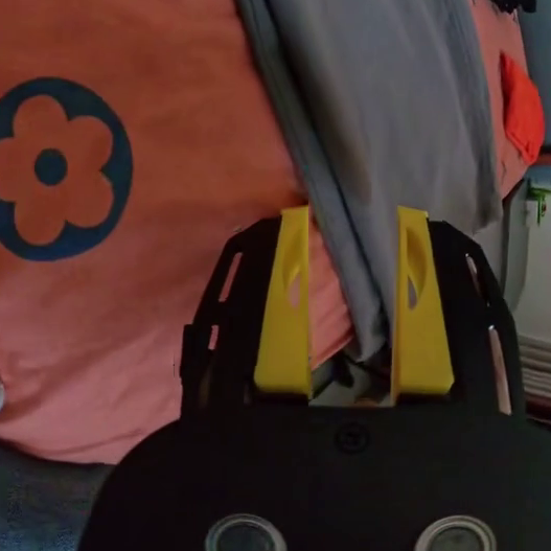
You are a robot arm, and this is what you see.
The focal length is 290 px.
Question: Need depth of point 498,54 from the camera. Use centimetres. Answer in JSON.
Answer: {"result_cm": 37.6}

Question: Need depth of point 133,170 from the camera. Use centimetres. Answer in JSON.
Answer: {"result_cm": 13.2}

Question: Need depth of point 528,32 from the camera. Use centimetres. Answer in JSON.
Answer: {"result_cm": 42.4}

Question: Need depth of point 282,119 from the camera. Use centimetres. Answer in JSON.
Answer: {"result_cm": 16.6}

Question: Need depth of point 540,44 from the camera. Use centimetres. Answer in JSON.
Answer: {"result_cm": 42.1}

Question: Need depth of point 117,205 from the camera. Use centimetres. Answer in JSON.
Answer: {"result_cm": 13.3}

